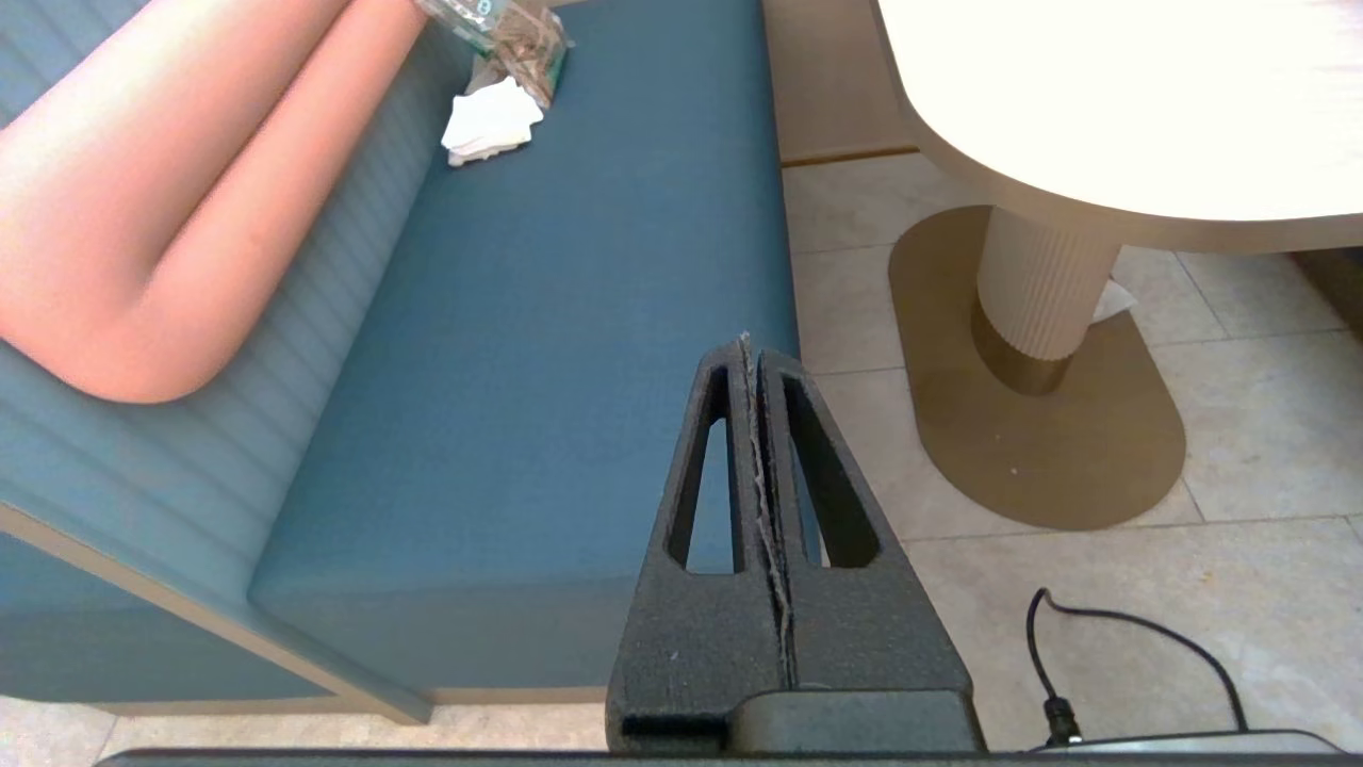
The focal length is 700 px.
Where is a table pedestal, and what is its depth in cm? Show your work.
Position in the image: (1044, 403)
Endpoints: (915, 408), (1136, 330)
Apparent size = √((1136 - 915)² + (408 - 330)²) = 234 px
Real size ≈ 41.1 cm
Distance from the camera = focal length × real size / apparent size = 700 × 41.1 / 234 = 122.9 cm
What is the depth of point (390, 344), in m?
0.805
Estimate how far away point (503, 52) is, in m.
1.047
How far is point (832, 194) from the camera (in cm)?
153.2
